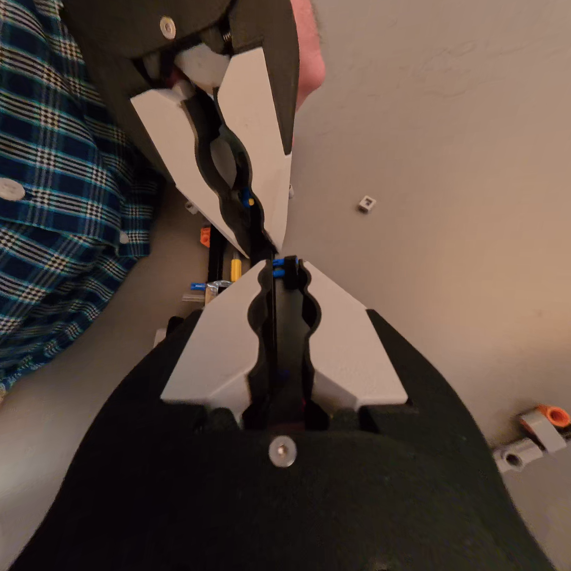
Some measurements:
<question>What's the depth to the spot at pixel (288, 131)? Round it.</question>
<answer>0.11 m.</answer>
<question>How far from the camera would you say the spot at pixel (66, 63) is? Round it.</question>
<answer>0.13 m.</answer>
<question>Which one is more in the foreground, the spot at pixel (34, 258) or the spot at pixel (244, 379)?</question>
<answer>The spot at pixel (244, 379).</answer>
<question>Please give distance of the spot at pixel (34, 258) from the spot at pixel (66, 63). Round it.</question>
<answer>0.11 m.</answer>
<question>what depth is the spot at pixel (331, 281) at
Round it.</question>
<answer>0.11 m.</answer>
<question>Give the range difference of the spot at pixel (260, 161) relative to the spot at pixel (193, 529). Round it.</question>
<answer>0.08 m.</answer>
